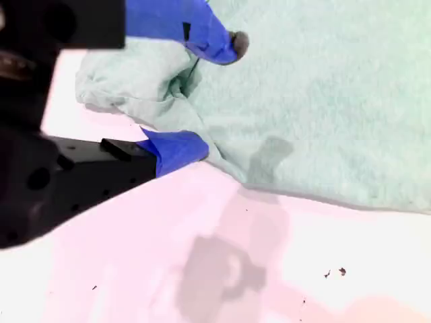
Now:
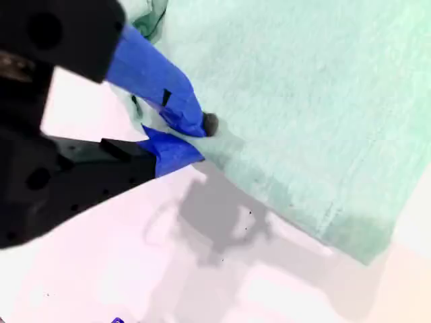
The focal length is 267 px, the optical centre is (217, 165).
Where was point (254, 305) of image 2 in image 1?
out of view
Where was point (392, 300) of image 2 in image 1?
out of view
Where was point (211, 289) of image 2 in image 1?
out of view
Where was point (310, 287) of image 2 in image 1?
out of view
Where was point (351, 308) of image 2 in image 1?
out of view
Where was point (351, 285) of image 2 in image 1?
out of view
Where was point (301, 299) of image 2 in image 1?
out of view
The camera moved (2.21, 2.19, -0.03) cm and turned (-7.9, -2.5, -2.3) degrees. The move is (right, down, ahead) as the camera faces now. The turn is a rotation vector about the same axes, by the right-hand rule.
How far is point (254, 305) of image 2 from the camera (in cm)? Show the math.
Match in image 1: out of view, so can't triangulate
Estimated depth ≈ 12.2 cm
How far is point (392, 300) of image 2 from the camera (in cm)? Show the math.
Match in image 1: out of view, so can't triangulate
Estimated depth ≈ 8.9 cm
